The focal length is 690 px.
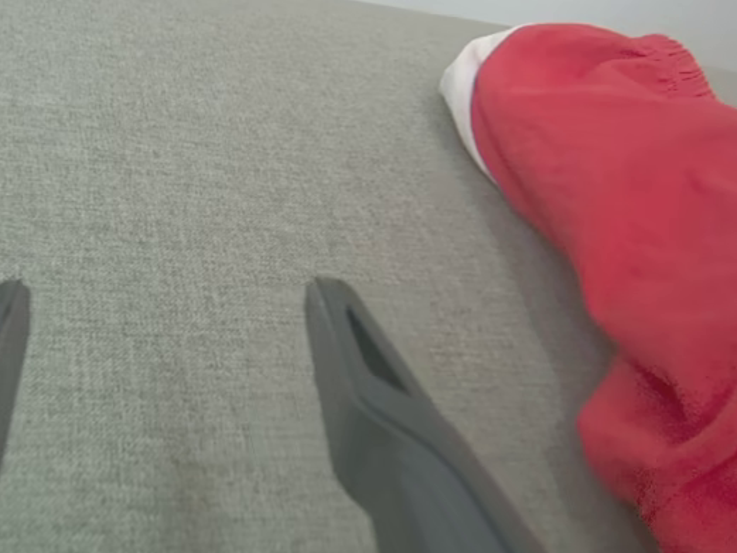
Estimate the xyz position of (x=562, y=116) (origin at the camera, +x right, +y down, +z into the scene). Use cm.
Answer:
(5.9, -5.1, 24.4)

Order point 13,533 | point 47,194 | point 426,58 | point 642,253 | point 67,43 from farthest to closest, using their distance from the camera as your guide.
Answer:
point 426,58 > point 67,43 > point 642,253 > point 47,194 > point 13,533

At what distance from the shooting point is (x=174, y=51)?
0.27 m

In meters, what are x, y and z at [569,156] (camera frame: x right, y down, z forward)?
(0.058, -0.036, 0.234)

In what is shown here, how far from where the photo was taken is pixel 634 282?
0.20 metres

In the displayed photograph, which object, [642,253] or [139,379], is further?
[642,253]

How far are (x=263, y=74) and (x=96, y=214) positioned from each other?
0.398 feet

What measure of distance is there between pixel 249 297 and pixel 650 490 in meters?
0.10

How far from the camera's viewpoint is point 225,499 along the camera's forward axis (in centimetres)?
14.2

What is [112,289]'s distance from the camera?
0.16m

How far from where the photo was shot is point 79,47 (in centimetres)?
24.4

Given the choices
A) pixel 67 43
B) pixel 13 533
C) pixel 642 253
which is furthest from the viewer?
pixel 67 43

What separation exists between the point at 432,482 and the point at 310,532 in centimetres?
7.8

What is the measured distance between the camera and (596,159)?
0.23 m

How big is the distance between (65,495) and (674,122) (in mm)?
202

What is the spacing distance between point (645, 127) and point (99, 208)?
0.16 meters

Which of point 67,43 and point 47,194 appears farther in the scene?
point 67,43

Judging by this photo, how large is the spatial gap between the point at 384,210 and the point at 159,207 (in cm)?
7.6

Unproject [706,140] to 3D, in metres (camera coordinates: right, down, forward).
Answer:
(0.093, -0.039, 0.228)

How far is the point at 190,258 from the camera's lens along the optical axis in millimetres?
183

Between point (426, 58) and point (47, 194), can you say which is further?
point (426, 58)

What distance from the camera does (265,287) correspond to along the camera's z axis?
187mm

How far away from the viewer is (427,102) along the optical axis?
311mm
